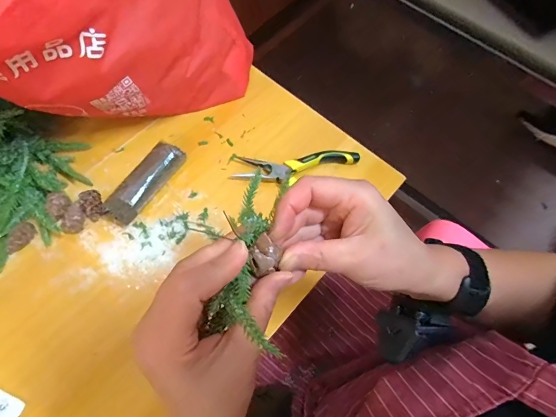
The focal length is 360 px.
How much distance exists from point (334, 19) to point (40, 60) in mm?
566

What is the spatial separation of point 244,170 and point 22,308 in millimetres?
284

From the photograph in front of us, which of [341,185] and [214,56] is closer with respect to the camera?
[341,185]

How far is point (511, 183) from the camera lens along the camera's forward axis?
1.053 m

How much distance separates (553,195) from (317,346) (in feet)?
3.210

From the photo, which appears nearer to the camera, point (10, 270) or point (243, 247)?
point (243, 247)

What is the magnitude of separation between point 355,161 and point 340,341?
0.226m

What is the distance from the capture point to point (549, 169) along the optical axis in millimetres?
1042

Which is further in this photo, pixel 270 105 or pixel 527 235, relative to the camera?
pixel 527 235

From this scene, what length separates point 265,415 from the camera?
25.9cm

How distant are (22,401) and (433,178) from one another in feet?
3.548

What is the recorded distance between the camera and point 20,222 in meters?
0.399

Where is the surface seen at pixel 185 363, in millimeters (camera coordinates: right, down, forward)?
(-45, 75, 176)

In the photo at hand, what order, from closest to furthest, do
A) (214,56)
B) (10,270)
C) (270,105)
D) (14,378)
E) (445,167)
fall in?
(14,378)
(10,270)
(214,56)
(270,105)
(445,167)

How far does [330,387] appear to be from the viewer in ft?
1.395

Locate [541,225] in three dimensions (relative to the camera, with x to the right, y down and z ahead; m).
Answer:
(0.788, 0.051, 1.090)

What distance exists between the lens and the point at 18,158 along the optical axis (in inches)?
16.33

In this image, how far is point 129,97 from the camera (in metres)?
0.401

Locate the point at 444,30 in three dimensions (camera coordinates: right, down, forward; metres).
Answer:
(0.254, -0.272, 0.555)

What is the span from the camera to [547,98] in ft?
1.718

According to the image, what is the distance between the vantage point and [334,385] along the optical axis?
425mm

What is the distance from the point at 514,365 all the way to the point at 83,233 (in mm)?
425

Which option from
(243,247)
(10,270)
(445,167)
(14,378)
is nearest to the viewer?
(243,247)
